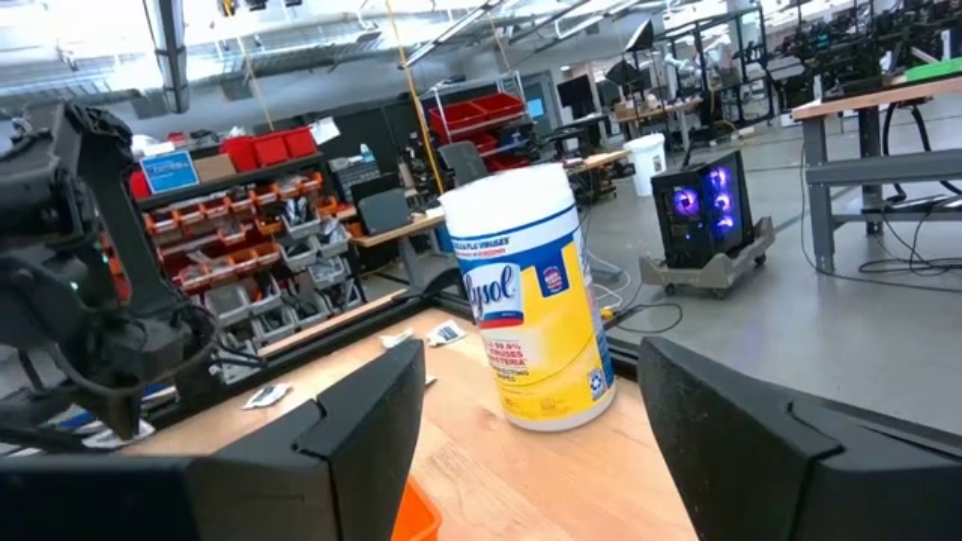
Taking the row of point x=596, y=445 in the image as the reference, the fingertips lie above it.
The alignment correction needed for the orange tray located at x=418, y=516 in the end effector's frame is 4.9 centimetres to the left and 17.9 centimetres down.
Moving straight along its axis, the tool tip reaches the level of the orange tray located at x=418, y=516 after 12.1 centimetres.
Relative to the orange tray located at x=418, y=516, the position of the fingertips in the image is higher.
